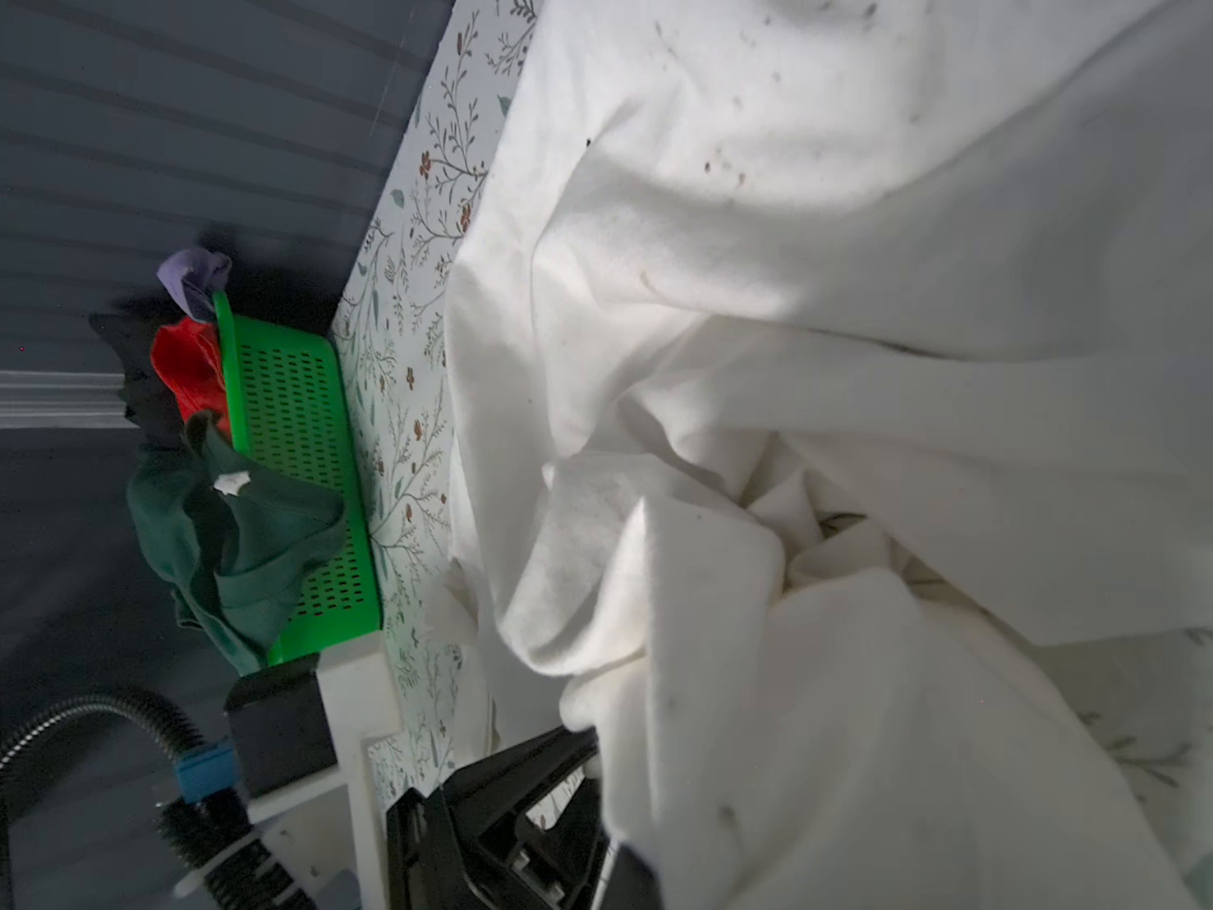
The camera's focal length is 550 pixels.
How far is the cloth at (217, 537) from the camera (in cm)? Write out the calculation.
Physical span ≈ 16.7 cm
Edge pixels: (131, 481), (300, 590)
Span in the image = √((300 - 131)² + (590 - 481)²) = 201 px
Depth = focal length · physical span / span in the image = 550 · 16.7 / 201 = 45.7 cm
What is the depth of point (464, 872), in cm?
18.1
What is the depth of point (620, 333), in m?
0.229
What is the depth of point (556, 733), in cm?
23.2
